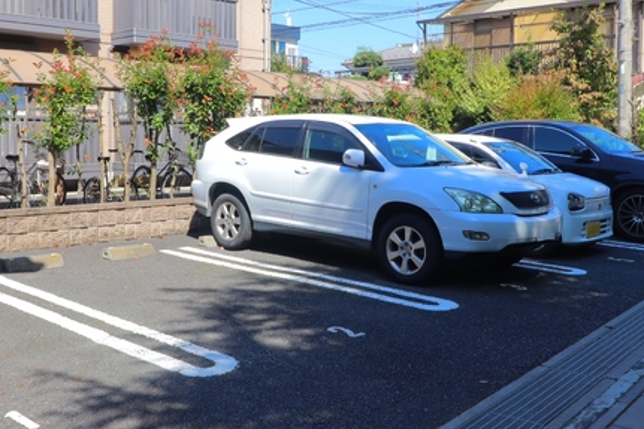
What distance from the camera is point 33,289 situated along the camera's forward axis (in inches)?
291

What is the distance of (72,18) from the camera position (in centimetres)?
1641

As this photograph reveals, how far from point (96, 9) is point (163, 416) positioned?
14396 millimetres

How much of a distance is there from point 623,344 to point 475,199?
2.08 m

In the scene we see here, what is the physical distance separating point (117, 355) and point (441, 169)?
13.5ft

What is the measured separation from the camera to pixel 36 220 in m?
9.50

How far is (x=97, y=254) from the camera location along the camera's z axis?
932cm

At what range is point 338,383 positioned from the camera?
5028 mm

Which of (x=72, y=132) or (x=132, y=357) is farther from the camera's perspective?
(x=72, y=132)

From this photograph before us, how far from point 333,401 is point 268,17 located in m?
18.3

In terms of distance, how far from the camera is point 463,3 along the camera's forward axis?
32416 mm

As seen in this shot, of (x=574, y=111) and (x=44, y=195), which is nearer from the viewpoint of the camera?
(x=44, y=195)

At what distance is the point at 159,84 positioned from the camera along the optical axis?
1065cm

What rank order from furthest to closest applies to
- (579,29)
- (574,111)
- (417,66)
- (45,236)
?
(417,66)
(579,29)
(574,111)
(45,236)

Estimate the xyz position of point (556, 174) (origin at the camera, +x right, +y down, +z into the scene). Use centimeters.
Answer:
(307, -53, 1029)

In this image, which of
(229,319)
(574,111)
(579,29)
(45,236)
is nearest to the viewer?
(229,319)

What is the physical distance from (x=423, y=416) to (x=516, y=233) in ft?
11.4

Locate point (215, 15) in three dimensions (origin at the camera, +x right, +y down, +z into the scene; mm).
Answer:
(-2633, -4930, 18970)

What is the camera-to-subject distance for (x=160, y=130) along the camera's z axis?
36.1ft

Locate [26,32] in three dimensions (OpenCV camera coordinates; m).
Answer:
(-6.15, -3.79, 15.74)

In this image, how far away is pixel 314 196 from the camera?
28.6 feet

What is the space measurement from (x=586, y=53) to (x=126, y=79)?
16.0m

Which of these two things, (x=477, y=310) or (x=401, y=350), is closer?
(x=401, y=350)
